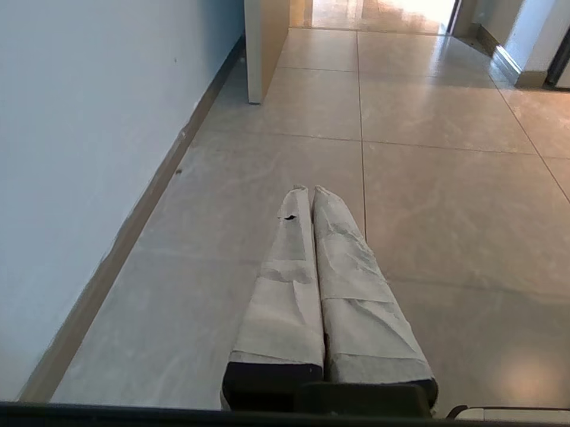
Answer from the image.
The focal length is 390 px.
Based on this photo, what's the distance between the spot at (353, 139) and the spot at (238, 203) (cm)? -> ~53.6 centimetres
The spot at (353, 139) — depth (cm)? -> ~141.6 centimetres
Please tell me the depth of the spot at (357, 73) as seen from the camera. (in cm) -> ~185.0 centimetres
